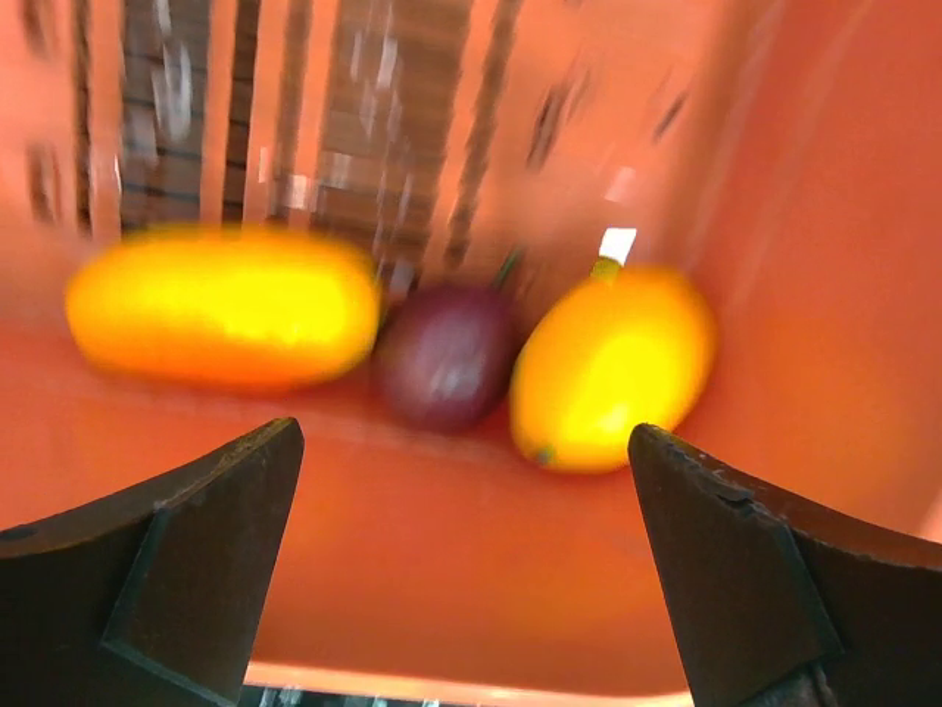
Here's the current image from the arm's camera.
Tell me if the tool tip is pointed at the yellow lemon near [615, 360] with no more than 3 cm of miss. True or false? false
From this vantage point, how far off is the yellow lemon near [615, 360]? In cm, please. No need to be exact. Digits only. 20
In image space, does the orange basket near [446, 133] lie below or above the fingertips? above
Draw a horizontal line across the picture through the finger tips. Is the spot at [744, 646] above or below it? below
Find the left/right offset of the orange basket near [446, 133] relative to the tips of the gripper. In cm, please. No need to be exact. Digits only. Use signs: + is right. -1
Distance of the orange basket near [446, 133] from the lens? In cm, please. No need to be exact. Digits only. 24
